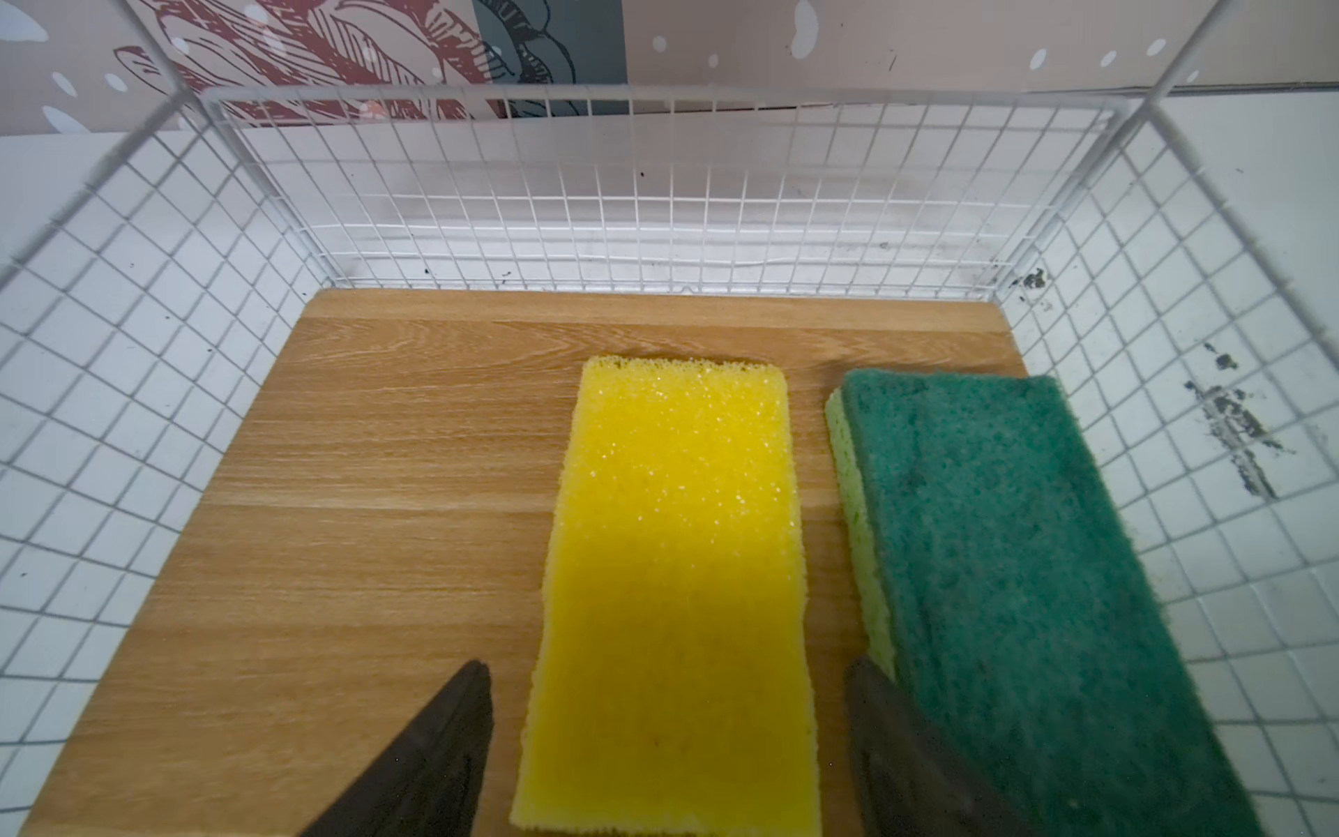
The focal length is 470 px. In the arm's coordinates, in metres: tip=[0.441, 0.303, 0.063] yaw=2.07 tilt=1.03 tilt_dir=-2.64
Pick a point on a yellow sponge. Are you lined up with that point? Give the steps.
Yellow sponge: pixel (667, 739)
Going straight down, the gripper lands at: (662, 686)
Gap right in the image ~ 0.001 m
Gap up in the image ~ -0.010 m
Image right, in the arm's axes = (cos(yaw), sin(yaw)) = (cos(2.07), sin(2.07)) = (-0.479, 0.878)
Image up, in the arm's axes = (-sin(yaw), cos(yaw)) = (-0.878, -0.479)
Move = gap right * image right + gap up * image up = 0.001 * (-0.479, 0.878) + (-0.010) * (-0.878, -0.479) = (0.008, 0.006) m
Target = tip + move = (0.441, 0.303) + (0.008, 0.006) = (0.449, 0.309) m
Distance to move = sqrt(0.008**2 + 0.006**2) = 0.010 m
Lined up (within 0.02 m)? 0.010 < 0.02, so yes
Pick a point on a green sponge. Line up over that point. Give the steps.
Green sponge: pixel (1006, 594)
Going straight down, the gripper lands at: (662, 686)
Gap right in the image ~ 0.087 m
Gap up in the image ~ 0.018 m
Image right, in the arm's axes = (cos(yaw), sin(yaw)) = (cos(2.07), sin(2.07)) = (-0.479, 0.878)
Image up, in the arm's axes = (-sin(yaw), cos(yaw)) = (-0.878, -0.479)
Move = gap right * image right + gap up * image up = 0.087 * (-0.479, 0.878) + 0.018 * (-0.878, -0.479) = (-0.057, 0.068) m
Target = tip + move = (0.441, 0.303) + (-0.057, 0.068) = (0.384, 0.371) m
Distance to move = sqrt((-0.057)**2 + 0.068**2) = 0.089 m
Lined up already (within 0.02 m)? 0.089 >= 0.02, so no
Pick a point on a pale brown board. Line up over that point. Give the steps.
Pale brown board: pixel (356, 568)
Going straight down, the gripper lands at: (662, 686)
Gap right in the image ~ -0.092 m
Gap up in the image ~ 0.031 m
Image right, in the arm's axes = (cos(yaw), sin(yaw)) = (cos(2.07), sin(2.07)) = (-0.479, 0.878)
Image up, in the arm's axes = (-sin(yaw), cos(yaw)) = (-0.878, -0.479)
Move = gap right * image right + gap up * image up = -0.092 * (-0.479, 0.878) + 0.031 * (-0.878, -0.479) = (0.017, -0.096) m
Target = tip + move = (0.441, 0.303) + (0.017, -0.096) = (0.458, 0.207) m
Distance to move = sqrt(0.017**2 + (-0.096)**2) = 0.097 m
Lined up already (within 0.02 m)? 0.097 >= 0.02, so no
